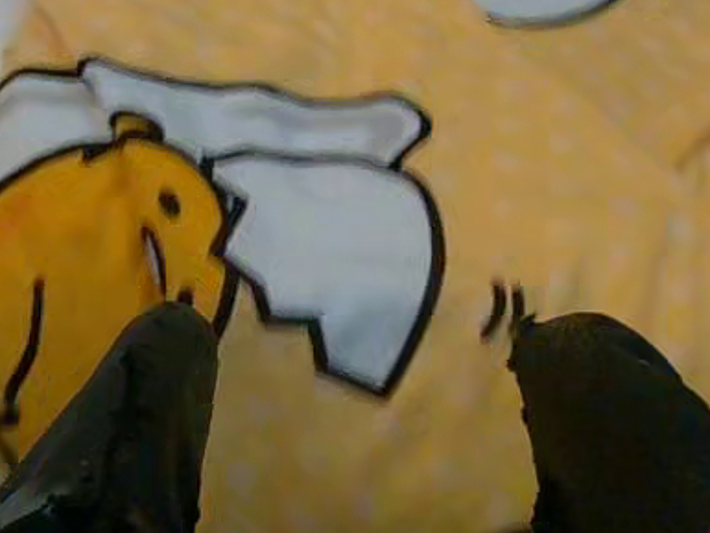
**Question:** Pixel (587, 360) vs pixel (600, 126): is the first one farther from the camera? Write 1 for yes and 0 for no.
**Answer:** 0

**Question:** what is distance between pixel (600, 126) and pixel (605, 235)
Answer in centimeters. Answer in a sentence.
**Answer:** Pixel (600, 126) and pixel (605, 235) sit about 7.0 centimetres from each other.

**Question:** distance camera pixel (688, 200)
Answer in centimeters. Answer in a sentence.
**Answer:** In this image, the depth of pixel (688, 200) is roughly 31.3 centimetres.

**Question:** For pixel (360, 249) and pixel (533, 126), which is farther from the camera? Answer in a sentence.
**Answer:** Between pixel (533, 126) and pixel (360, 249), the one that lies farther from the camera is pixel (533, 126).

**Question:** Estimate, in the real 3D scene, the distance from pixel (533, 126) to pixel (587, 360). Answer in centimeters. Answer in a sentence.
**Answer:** The 3D distance between pixel (533, 126) and pixel (587, 360) comes to 26.2 centimetres.

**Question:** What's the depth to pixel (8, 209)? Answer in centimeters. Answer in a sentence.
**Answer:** In camera coordinates, pixel (8, 209) has a depth of 29.3 centimetres.

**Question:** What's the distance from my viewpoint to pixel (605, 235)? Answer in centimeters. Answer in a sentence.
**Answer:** The picture puts pixel (605, 235) at a depth of 29.3 centimetres.

